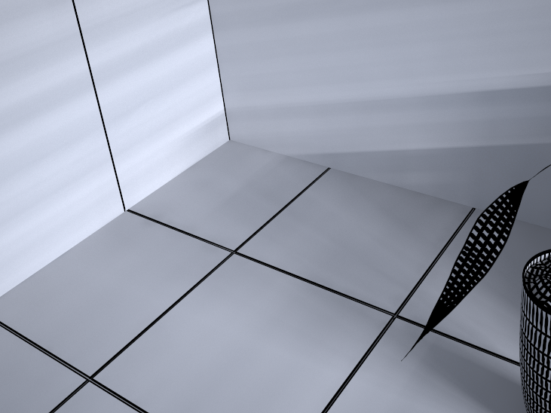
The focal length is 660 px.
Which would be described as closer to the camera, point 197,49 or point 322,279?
point 322,279

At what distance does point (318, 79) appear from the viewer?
2.45 metres

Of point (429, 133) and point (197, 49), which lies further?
point (197, 49)

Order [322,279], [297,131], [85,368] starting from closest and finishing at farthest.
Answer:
1. [85,368]
2. [322,279]
3. [297,131]

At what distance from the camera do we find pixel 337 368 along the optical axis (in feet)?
5.98

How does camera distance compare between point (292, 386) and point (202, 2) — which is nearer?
point (292, 386)

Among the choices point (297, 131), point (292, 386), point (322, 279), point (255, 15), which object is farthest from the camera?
point (297, 131)

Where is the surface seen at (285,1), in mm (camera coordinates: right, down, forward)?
(33, -741, 2346)

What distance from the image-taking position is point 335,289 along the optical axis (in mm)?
2071

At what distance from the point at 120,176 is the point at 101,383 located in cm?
84

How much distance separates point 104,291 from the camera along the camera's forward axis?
219 cm

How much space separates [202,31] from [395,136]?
2.90 feet

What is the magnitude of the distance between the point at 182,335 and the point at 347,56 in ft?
3.54

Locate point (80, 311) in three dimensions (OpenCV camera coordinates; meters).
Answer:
(-0.59, 0.31, 2.13)

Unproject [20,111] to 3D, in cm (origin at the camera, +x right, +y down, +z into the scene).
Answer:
(-79, -30, 207)

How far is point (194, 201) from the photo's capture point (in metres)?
2.56

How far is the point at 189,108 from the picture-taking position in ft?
8.77

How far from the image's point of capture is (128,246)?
238cm

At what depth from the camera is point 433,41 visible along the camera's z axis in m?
2.07

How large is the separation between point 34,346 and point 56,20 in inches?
38.4

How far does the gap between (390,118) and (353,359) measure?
89 centimetres

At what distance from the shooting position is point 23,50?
6.62 ft

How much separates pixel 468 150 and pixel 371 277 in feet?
1.80
